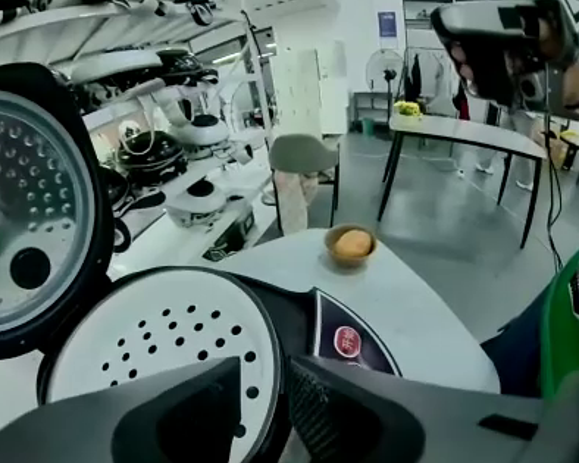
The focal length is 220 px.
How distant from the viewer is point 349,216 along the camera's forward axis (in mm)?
1979

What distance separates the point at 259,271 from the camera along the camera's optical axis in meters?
0.504

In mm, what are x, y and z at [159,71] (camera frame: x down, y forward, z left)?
(-793, 848, 600)

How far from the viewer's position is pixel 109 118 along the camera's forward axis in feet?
2.114

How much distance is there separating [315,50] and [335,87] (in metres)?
0.787

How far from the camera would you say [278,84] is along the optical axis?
13.639 ft

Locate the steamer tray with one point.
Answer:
(160, 340)

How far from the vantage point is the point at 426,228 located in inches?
69.55

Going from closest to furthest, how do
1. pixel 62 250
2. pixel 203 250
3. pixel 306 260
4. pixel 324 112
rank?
pixel 62 250
pixel 306 260
pixel 203 250
pixel 324 112

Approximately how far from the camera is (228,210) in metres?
1.522

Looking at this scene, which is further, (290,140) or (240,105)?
(240,105)

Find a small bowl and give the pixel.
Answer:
(350, 246)

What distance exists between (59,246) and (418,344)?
1.809ft

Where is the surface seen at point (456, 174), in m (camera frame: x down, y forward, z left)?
(-0.750, 2.504, -2.119)

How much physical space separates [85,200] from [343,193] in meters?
2.298

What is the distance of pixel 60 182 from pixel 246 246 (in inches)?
70.45

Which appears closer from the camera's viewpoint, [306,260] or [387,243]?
[306,260]

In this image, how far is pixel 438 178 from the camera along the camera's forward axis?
7.993 feet

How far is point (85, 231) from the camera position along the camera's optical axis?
20.5cm
